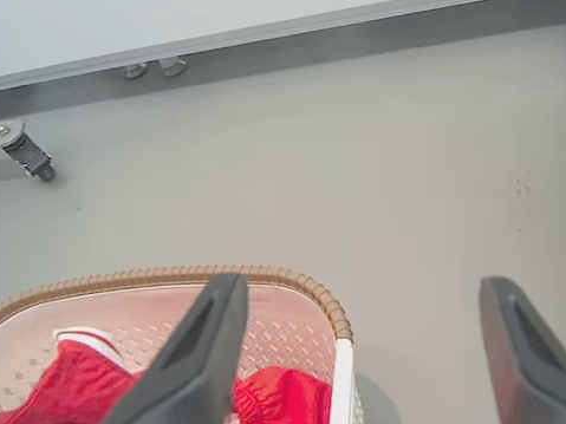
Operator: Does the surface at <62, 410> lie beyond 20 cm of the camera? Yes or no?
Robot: yes
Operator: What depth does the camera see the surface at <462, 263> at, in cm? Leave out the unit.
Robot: 51.5
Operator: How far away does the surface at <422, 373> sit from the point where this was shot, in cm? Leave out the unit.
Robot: 46.0
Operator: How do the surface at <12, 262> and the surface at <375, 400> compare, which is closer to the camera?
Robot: surface at <375, 400>
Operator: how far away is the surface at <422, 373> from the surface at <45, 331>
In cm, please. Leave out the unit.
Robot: 29.7
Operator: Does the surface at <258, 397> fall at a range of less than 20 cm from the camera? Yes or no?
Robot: no
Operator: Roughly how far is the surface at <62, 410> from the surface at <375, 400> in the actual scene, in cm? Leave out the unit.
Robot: 24.2
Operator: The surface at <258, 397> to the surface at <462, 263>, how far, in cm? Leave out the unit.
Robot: 22.1
